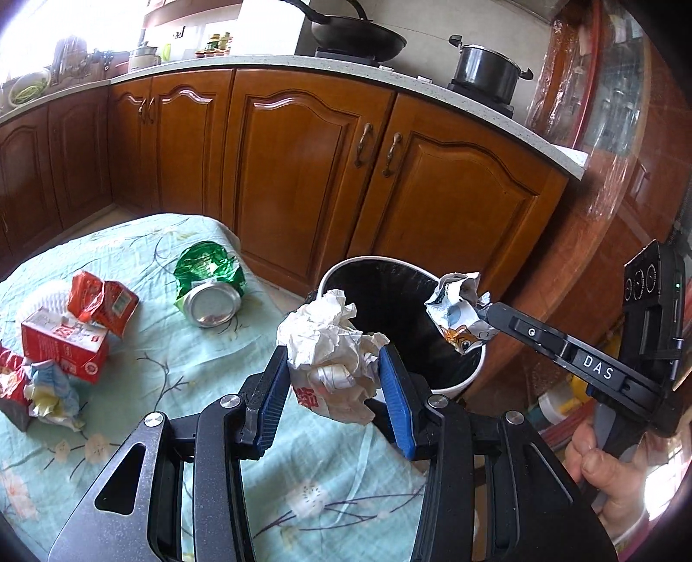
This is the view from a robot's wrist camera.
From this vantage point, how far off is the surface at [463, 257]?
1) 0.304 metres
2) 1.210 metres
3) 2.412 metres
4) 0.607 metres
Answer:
4) 0.607 metres
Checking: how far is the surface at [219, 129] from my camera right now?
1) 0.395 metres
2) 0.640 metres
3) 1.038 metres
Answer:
2) 0.640 metres
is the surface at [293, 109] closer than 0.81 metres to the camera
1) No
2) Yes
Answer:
2) Yes
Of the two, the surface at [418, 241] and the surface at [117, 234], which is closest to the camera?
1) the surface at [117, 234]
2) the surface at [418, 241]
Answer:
1) the surface at [117, 234]
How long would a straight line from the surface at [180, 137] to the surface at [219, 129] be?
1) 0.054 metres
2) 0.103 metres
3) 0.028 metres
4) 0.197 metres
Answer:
4) 0.197 metres
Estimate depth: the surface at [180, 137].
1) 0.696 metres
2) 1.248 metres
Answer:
1) 0.696 metres
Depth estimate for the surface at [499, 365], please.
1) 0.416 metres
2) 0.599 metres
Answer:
2) 0.599 metres
